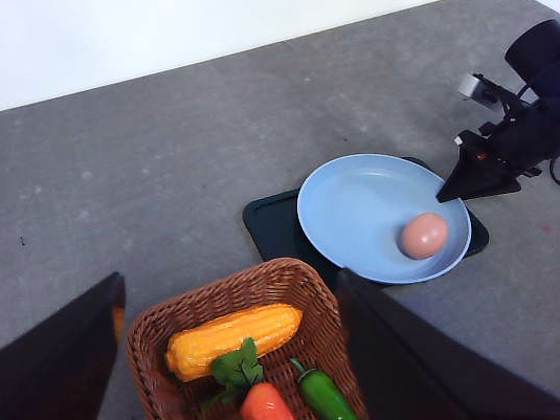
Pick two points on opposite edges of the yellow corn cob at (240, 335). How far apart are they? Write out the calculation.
Physical size ≈ 14.1 cm
Edge pixels: (166, 363), (302, 313)
Size in the image = √((302 - 166)² + (363 - 313)²) = 145 px
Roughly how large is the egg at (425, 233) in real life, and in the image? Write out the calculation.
Physical size ≈ 6.1 cm
Edge pixels: (409, 255), (439, 215)
Size in the image = √((439 - 409)² + (255 - 215)²) = 50 px
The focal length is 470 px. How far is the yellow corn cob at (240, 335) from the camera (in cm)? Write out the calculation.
Depth = focal length × physical size / size in the image = 470 × 14.1 / 145 = 45.7 cm
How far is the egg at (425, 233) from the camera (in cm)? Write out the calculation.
Depth = focal length × physical size / size in the image = 470 × 6.1 / 50 = 57.3 cm
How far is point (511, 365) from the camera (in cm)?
48.2
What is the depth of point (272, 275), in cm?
49.5
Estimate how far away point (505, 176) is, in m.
0.545
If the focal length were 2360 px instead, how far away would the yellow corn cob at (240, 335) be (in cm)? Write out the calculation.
Depth = focal length × physical size / size in the image = 2360 × 14.1 / 145 = 229.5 cm
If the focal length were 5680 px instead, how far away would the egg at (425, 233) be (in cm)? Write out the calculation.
Depth = focal length × physical size / size in the image = 5680 × 6.1 / 50 = 693.0 cm
